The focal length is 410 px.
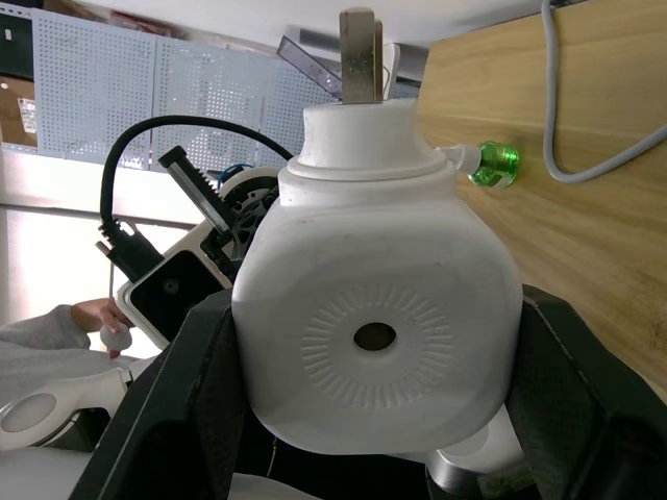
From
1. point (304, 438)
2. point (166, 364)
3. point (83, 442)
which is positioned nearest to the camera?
point (166, 364)

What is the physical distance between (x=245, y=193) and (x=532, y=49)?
13.51 inches

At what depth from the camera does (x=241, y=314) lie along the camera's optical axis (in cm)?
7.7

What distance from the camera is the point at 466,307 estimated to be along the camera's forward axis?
0.249 ft

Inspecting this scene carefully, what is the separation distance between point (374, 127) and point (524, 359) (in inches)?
2.12

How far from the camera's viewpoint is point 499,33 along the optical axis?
1.500 feet

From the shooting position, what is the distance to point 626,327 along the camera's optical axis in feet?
0.907

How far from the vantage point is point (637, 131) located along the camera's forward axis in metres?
0.287

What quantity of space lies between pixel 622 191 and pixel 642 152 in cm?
2.8

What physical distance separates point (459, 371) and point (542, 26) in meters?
0.430

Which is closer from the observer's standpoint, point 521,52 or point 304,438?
point 304,438

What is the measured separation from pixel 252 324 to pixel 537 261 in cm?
34.7

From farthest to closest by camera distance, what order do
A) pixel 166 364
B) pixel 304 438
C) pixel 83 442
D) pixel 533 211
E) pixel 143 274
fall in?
pixel 533 211, pixel 83 442, pixel 143 274, pixel 304 438, pixel 166 364

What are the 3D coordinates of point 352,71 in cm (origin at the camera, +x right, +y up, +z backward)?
(0.4, 3.3, -7.5)

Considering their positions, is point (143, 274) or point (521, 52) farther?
point (521, 52)

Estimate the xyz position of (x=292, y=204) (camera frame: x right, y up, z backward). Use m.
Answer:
(-0.008, 0.008, -0.081)

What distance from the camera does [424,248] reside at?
72mm

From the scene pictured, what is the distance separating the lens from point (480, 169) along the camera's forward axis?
1.316 ft

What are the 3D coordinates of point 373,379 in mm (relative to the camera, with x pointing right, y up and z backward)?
(8, -27, -84)

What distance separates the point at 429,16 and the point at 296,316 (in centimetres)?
64.3

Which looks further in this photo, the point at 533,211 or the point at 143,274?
the point at 533,211

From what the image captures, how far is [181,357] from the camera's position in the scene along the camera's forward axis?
0.068 m

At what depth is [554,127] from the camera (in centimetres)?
36.1
